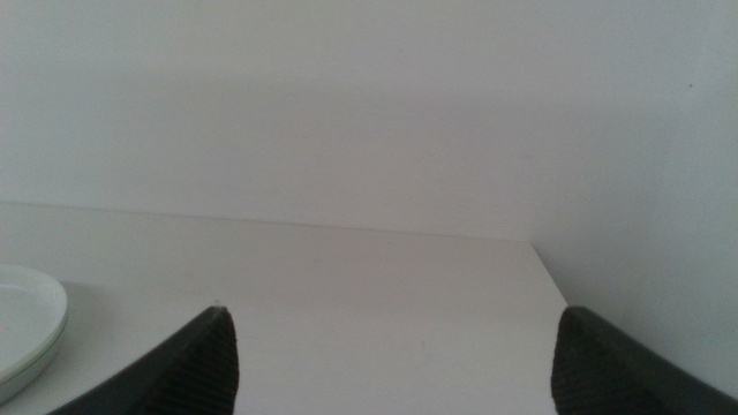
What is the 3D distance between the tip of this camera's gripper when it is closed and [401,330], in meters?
0.35

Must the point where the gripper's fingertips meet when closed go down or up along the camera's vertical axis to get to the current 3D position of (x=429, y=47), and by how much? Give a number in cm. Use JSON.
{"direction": "up", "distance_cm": 20.4}

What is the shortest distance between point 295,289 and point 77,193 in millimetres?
327

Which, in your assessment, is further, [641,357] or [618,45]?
[618,45]

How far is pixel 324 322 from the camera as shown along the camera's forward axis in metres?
0.46

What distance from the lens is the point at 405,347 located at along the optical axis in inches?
17.29

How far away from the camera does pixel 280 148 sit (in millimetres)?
615

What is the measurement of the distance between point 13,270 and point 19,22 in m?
0.28

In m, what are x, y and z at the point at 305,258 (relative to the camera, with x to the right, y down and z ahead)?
(-0.069, 0.056, 0.556)

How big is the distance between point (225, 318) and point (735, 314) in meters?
0.55

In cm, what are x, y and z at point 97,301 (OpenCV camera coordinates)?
(-23.3, 8.1, 44.9)

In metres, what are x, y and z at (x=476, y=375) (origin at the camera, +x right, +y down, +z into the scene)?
(0.086, 0.135, 0.417)

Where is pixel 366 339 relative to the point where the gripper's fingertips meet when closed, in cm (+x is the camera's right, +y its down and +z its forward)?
(-0.9, 8.1, 32.4)

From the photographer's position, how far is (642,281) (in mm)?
653

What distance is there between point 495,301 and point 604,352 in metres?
0.44

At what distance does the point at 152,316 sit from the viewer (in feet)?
1.43

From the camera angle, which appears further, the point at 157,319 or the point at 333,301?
the point at 333,301

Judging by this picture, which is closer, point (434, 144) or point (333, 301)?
point (333, 301)

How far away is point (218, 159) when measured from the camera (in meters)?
0.62

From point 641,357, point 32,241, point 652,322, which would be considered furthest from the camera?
point 652,322

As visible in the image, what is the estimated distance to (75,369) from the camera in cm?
37.2

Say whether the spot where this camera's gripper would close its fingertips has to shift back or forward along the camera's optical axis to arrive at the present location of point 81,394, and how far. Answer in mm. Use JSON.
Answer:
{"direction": "forward", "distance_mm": 234}

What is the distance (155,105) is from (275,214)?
186 millimetres

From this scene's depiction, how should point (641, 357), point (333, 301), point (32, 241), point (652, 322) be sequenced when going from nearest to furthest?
point (641, 357) < point (333, 301) < point (32, 241) < point (652, 322)

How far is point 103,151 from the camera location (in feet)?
2.03

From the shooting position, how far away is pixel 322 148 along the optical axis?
614mm

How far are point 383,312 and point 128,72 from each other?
387mm
